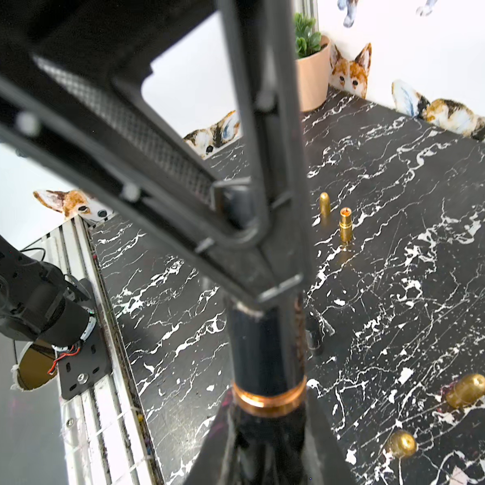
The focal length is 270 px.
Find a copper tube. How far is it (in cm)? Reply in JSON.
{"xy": [346, 223], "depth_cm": 41.4}
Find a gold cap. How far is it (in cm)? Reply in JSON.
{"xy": [470, 388], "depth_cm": 24.7}
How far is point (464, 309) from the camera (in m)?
0.347
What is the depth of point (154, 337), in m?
0.420
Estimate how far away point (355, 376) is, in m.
0.330
